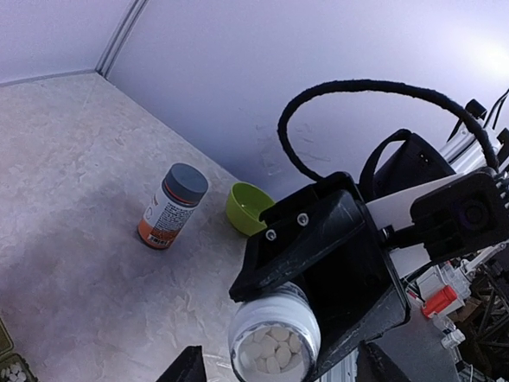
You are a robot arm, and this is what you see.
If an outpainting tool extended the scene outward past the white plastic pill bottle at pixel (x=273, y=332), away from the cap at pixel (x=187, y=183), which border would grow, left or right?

right

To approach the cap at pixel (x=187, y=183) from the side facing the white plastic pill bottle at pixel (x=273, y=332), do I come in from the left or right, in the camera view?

right

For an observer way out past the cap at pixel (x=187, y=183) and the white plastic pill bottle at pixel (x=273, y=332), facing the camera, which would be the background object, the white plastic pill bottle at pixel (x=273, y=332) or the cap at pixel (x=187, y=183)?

the white plastic pill bottle

